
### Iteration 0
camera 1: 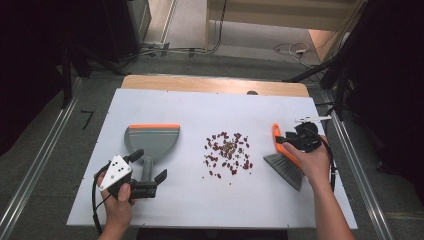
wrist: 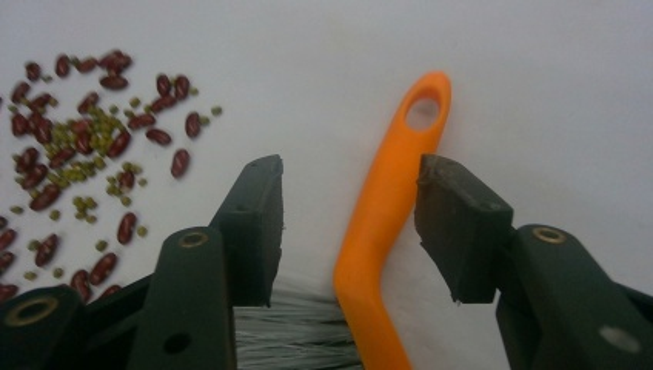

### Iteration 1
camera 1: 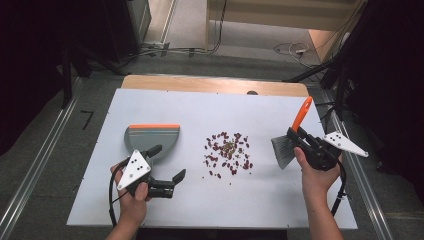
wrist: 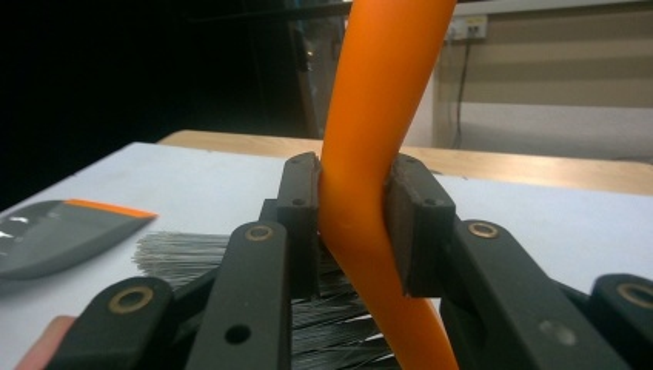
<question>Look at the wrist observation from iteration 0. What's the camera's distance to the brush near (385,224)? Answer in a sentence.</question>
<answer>Seen from the camera, the brush near (385,224) lies at a depth of 14.1 cm.</answer>
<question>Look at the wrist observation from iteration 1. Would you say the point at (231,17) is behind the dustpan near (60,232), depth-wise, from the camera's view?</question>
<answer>Yes</answer>
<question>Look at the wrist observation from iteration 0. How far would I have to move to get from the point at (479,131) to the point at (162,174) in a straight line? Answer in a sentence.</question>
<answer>Between the point at (479,131) and the point at (162,174), the distance is 16.8 cm.</answer>
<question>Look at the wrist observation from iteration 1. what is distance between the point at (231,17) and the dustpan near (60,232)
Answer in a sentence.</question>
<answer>Between the point at (231,17) and the dustpan near (60,232), the distance is 118.2 cm.</answer>
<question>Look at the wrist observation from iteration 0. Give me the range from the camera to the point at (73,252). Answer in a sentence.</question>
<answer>Seen from the camera, the point at (73,252) lies at a depth of 17.0 cm.</answer>
